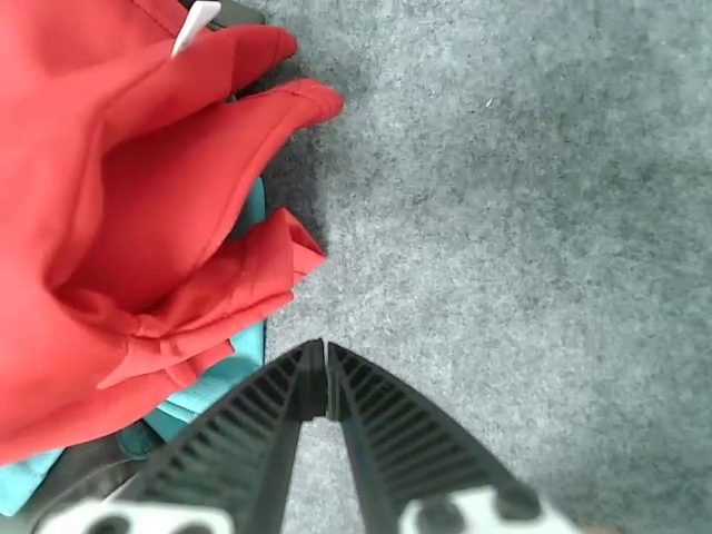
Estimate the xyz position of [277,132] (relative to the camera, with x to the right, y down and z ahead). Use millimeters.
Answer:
(-23, -41, 152)

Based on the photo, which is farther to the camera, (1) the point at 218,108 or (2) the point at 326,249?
(2) the point at 326,249

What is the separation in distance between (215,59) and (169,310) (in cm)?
8.0

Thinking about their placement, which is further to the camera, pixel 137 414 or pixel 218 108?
pixel 137 414

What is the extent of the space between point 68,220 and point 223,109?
7.3 centimetres

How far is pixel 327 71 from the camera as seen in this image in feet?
0.721

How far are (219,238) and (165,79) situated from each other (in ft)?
0.143

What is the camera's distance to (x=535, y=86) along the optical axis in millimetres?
208

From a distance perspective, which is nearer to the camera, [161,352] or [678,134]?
[161,352]

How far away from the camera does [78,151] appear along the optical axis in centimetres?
10.5

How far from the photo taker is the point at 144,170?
0.131m

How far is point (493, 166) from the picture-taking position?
0.214 m

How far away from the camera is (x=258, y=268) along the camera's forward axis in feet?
0.475

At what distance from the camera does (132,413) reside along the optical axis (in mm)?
184

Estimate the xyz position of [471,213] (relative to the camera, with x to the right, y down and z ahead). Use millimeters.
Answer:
(51, -24, 217)

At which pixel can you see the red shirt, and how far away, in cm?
(135, 201), 12.6 cm

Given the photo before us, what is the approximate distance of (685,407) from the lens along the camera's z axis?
0.693ft

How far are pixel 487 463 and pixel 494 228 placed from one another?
14.4 cm
